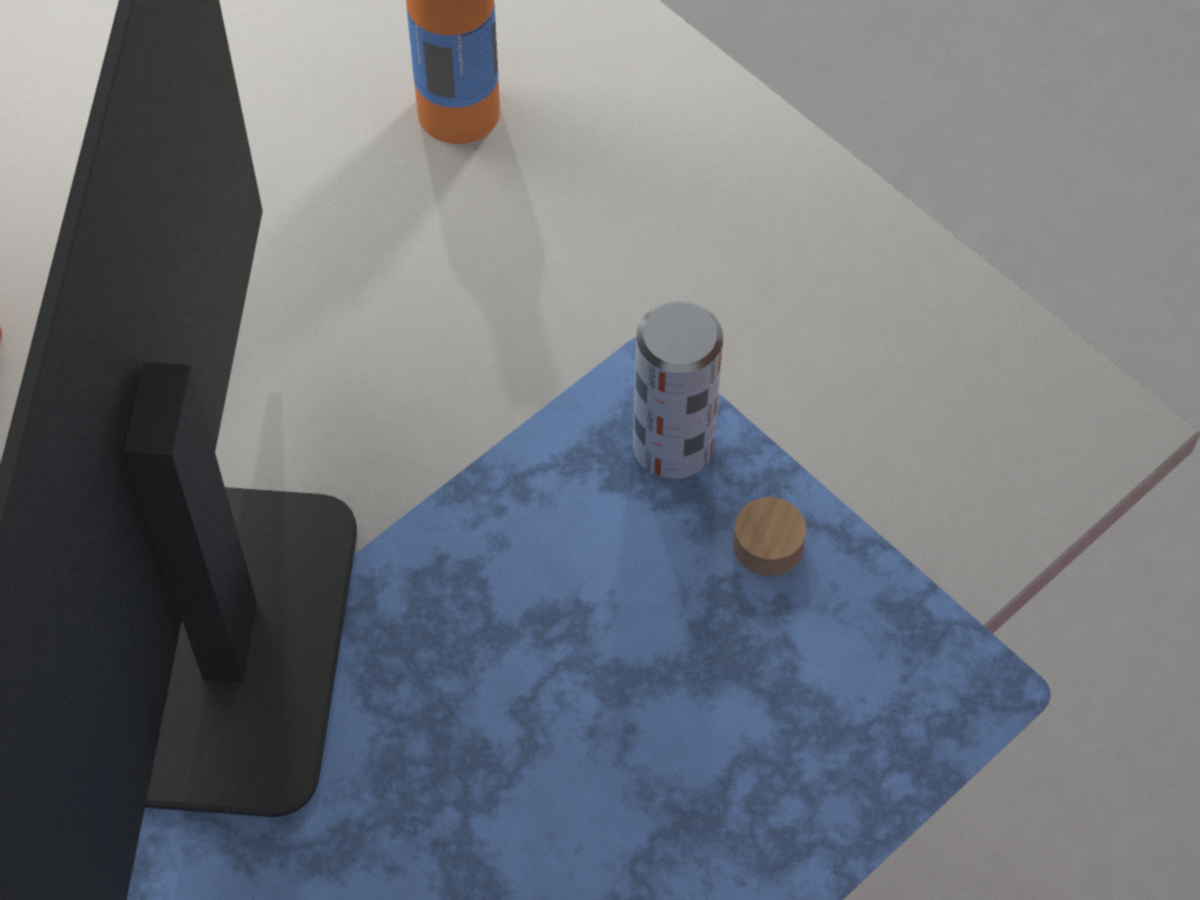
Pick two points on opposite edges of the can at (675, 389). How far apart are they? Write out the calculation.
Physical size ≈ 5.1 cm
Edges: (635, 387), (718, 393)
Size in pixels = sqrt((718 - 635)^2 + (393 - 387)^2) = 83 px
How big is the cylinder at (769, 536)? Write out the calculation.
Physical size ≈ 5.1 cm
Edges: (765, 575), (774, 497)
Size in pixels = sqrt((774 - 765)^2 + (575 - 497)^2) = 79 px
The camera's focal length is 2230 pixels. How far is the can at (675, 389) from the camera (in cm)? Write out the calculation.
Depth = focal length * physical size / size in pixels = 2230 * 5.1 / 83 = 137.0 cm
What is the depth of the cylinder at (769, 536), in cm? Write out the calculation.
Depth = focal length * physical size / size in pixels = 2230 * 5.1 / 79 = 144.0 cm
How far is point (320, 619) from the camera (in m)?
1.388
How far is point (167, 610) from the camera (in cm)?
126.5
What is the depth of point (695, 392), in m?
1.362
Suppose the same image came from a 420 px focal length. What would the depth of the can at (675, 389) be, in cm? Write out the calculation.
Depth = focal length * physical size / size in pixels = 420 * 5.1 / 83 = 25.8 cm
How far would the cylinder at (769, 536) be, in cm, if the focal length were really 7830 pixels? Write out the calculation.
Depth = focal length * physical size / size in pixels = 7830 * 5.1 / 79 = 505.5 cm
